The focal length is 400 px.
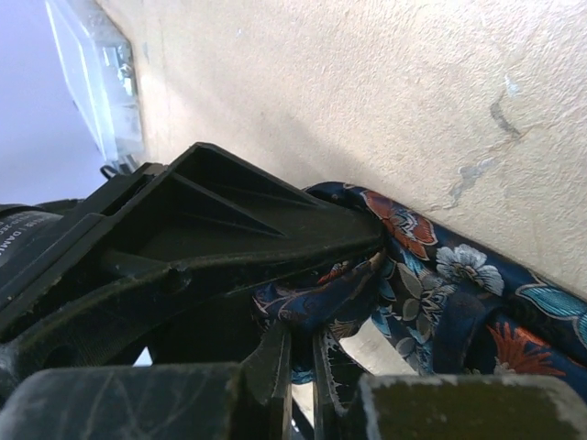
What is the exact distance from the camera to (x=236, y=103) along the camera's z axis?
24.3 cm

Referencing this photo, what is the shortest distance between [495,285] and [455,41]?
0.07 meters

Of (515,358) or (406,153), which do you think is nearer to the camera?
(515,358)

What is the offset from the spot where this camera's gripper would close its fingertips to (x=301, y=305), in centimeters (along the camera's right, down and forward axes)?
(-0.1, -0.8, -0.5)

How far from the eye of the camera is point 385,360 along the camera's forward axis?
186 mm

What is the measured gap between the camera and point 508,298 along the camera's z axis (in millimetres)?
113

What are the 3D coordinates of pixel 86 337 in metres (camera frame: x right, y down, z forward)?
(-0.051, 0.029, 0.100)

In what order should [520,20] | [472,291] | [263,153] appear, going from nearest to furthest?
[520,20]
[472,291]
[263,153]

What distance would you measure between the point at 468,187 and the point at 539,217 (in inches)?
0.90

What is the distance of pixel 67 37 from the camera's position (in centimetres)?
45.4

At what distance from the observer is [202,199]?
144 millimetres

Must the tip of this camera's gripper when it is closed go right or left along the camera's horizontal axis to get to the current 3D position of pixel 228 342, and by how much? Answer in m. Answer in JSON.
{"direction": "left", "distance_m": 0.030}

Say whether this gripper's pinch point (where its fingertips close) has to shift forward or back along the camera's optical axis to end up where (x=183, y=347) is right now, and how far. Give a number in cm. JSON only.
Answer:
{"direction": "forward", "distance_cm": 1.8}

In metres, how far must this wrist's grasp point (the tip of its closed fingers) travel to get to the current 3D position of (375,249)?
0.04

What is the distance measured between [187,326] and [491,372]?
115 millimetres

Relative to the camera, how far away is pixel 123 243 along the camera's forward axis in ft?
0.41

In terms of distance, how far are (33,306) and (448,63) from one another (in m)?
0.13

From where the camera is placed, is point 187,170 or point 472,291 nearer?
point 472,291

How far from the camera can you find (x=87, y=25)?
416mm

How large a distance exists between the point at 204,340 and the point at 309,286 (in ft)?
0.17

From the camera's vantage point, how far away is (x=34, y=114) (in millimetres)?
674

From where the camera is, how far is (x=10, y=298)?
9.7cm

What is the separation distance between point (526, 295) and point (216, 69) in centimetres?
21.6

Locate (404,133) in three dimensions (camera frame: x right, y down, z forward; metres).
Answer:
(0.039, -0.030, 0.137)

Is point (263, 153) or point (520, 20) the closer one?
point (520, 20)

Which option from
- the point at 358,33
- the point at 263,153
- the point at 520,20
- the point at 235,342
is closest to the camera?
the point at 520,20

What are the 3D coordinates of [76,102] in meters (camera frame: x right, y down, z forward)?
(-0.288, -0.157, 0.540)
